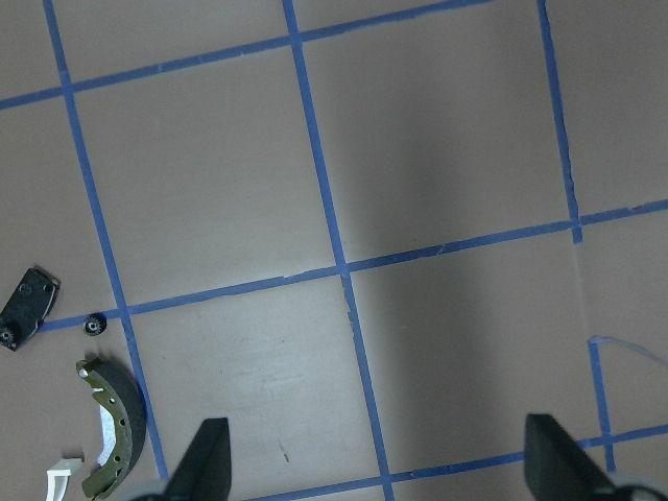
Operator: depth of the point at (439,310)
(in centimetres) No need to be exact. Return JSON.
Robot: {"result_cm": 51}
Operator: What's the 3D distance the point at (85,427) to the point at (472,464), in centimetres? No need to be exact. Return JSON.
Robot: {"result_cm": 43}
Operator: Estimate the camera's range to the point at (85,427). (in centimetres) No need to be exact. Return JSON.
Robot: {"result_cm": 53}
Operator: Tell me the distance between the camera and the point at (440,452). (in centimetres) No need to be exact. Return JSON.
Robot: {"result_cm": 52}
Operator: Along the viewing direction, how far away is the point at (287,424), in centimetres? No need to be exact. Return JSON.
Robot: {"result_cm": 53}
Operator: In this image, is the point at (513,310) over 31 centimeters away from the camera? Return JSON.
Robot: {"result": true}
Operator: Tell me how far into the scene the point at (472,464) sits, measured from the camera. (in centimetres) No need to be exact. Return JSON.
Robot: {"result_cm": 52}
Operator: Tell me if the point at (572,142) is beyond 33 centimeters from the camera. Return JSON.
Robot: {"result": true}
